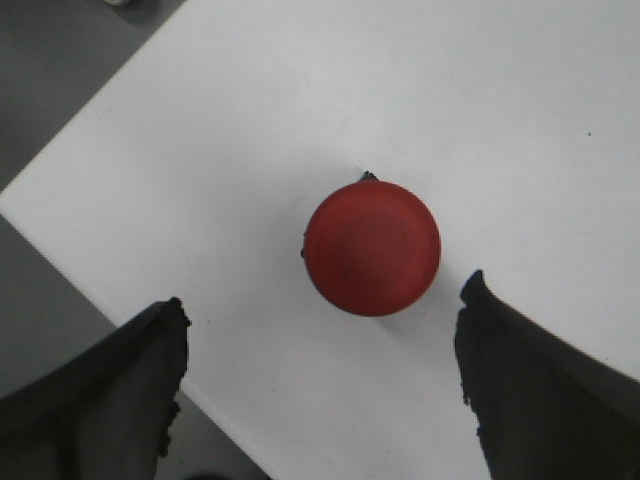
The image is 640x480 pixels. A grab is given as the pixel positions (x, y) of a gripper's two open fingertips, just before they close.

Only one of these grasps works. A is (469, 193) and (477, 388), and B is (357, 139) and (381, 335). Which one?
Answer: B

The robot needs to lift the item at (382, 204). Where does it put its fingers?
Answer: [[295, 298], [434, 177]]

